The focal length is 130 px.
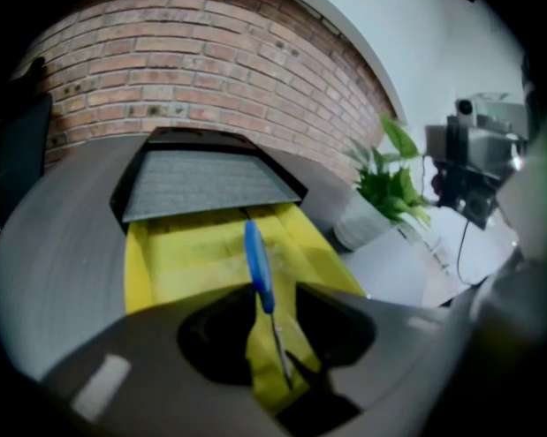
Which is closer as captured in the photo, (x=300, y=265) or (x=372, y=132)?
(x=300, y=265)

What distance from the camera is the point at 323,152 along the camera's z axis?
716 millimetres

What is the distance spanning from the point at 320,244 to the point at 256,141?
53.8 centimetres

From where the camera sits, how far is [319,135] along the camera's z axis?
62.2cm

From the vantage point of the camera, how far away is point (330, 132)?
0.63m

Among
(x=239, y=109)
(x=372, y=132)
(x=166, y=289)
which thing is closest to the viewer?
(x=166, y=289)

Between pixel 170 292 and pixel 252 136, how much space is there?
580 millimetres

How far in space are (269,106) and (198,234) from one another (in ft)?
1.82

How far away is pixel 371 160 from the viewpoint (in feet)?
0.48

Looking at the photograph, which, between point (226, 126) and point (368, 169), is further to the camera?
point (226, 126)

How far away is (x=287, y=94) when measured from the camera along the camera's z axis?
16.63 inches

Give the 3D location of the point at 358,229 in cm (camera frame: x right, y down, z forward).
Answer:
(13.9, 1.7, 19.5)

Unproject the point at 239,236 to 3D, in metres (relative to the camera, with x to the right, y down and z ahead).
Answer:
(-0.042, 0.022, 0.164)

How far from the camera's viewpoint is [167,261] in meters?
0.11

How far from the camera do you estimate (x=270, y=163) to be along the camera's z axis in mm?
213

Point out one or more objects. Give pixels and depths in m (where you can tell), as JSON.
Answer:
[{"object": "potted green plant", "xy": [384, 199], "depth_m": 0.148}, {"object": "brick wall", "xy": [212, 71]}, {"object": "scissors", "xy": [258, 259]}, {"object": "grey mat", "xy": [204, 177], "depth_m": 0.144}, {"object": "yellow container", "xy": [182, 257], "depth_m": 0.119}, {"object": "grey table", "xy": [63, 257]}]

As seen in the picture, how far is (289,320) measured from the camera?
4.49 inches

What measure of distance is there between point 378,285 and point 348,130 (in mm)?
852
